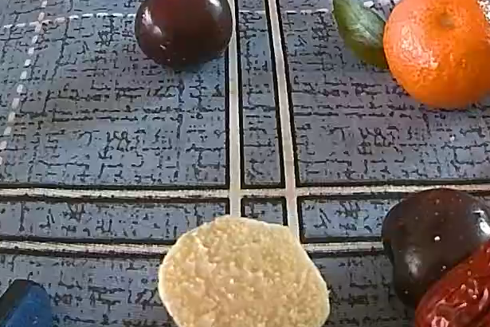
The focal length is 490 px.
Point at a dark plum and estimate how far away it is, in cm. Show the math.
Position in the image: (184, 20)
Endpoints: (137, 40), (227, 5)
Apparent size = sqrt((227 - 137)^2 + (40 - 5)^2) = 97 px
Physical size: about 2.9 cm
Distance = focal length * physical size / apparent size = 490 * 2.9 / 97 = 14.6 cm
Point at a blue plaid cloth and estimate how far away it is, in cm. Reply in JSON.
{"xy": [16, 142], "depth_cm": 13.6}
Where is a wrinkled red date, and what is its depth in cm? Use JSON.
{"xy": [481, 308], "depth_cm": 7.7}
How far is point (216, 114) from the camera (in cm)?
14.2
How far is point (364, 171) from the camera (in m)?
0.131
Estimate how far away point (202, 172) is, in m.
0.131
